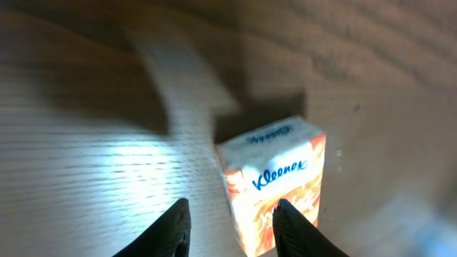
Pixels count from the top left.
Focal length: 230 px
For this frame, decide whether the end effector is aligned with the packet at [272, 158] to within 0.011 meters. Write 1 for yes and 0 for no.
0

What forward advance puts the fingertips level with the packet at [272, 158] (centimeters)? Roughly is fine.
2 centimeters

